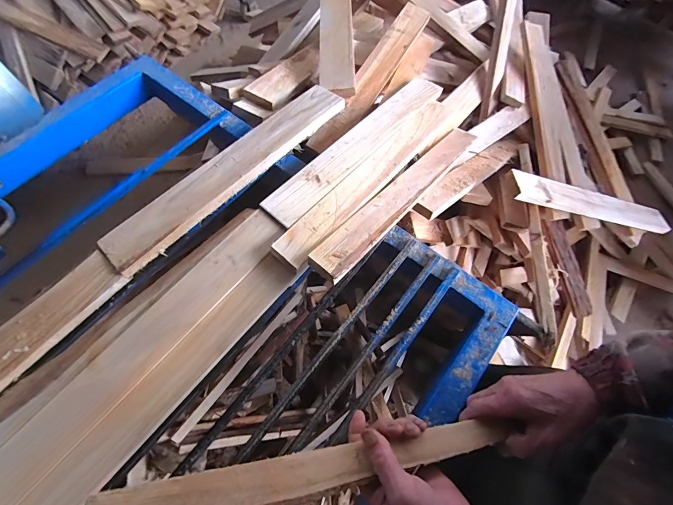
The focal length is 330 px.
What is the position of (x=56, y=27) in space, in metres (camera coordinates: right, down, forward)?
(-1.033, -0.830, 1.223)

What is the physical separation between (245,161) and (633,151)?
193.2 cm

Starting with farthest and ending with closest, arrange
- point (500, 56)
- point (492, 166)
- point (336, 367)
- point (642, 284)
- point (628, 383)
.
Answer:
point (642, 284) > point (336, 367) > point (500, 56) > point (492, 166) > point (628, 383)

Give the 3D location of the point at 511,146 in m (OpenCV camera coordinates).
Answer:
(0.438, -0.267, 0.833)

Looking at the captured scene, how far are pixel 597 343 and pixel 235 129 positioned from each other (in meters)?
1.37

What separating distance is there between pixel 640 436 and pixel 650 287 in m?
1.50

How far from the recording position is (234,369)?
91.3 centimetres

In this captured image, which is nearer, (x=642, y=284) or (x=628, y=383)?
(x=628, y=383)

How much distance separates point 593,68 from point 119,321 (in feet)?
8.22

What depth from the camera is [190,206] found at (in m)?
0.52

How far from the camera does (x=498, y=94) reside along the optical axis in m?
0.83

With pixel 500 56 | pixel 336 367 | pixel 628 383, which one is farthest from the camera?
pixel 336 367

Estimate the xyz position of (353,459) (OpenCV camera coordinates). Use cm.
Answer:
(1.7, 20.7, 33.1)

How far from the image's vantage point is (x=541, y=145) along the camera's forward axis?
0.82 m

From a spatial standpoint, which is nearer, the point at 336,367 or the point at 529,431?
the point at 529,431

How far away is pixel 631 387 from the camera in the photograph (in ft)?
1.03

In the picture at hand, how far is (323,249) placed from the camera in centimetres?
47.1

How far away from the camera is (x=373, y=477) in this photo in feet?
1.05

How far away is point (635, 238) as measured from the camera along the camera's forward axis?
2.771 feet

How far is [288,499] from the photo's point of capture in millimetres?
304

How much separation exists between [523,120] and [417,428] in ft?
2.62

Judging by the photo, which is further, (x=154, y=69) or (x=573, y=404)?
(x=154, y=69)

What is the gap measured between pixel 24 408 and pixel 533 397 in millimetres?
591
